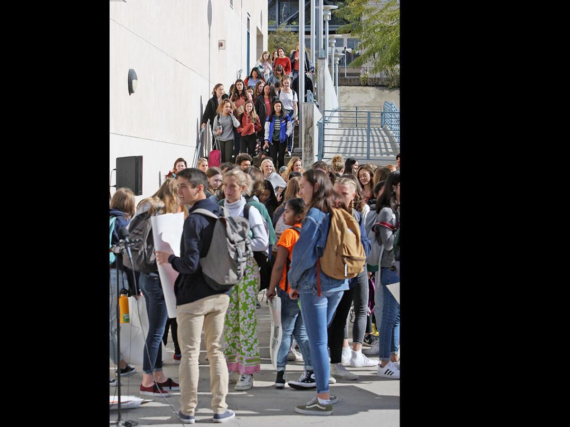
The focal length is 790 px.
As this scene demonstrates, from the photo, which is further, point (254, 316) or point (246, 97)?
point (246, 97)

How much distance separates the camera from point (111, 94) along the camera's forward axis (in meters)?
10.9

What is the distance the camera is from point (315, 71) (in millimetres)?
26167

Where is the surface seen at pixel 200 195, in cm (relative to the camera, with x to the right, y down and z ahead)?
(-63, -13, 590)

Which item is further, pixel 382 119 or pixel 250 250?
pixel 382 119

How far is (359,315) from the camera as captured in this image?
7.85 m

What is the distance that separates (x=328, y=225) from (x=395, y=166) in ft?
9.08

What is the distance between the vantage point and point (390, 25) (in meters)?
19.4

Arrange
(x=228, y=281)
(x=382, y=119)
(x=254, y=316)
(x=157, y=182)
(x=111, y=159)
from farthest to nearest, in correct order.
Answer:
(x=382, y=119) > (x=157, y=182) > (x=111, y=159) > (x=254, y=316) > (x=228, y=281)

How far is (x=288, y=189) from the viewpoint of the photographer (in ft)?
24.6

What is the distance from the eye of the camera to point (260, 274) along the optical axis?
8223 millimetres

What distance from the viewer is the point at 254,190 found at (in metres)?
8.24

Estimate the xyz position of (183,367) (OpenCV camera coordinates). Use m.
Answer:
(-0.75, 1.15, 5.89)

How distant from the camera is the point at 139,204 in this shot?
6.61 meters

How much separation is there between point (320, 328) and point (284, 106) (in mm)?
10776

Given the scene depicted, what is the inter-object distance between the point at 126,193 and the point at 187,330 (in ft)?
5.05

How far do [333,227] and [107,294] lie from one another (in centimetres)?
191

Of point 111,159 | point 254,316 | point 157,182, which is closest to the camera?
point 254,316

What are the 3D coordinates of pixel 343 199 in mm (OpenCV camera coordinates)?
(499, -123, 6735)

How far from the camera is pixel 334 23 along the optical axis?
75.4 metres

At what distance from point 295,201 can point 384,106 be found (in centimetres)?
2164

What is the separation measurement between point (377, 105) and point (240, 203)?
3434cm

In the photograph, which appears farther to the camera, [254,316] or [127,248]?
[254,316]
